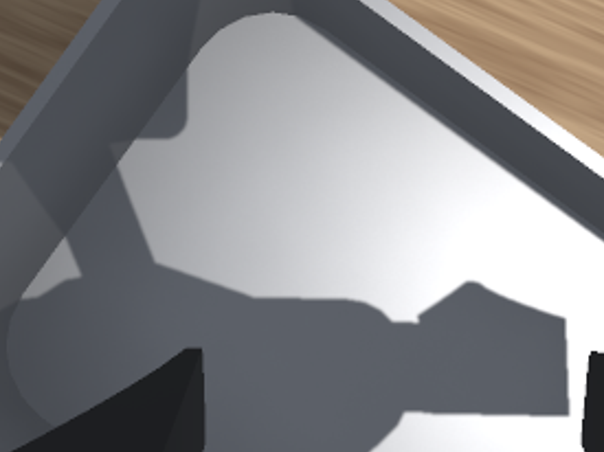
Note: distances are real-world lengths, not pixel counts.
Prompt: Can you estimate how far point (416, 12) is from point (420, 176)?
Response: 40 millimetres

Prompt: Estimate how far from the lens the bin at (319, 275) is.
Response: 221 millimetres

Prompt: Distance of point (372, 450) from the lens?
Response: 220 millimetres

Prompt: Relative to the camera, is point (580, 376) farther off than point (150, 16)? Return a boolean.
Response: True

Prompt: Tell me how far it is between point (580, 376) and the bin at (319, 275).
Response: 67 millimetres

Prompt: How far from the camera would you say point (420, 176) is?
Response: 218 millimetres

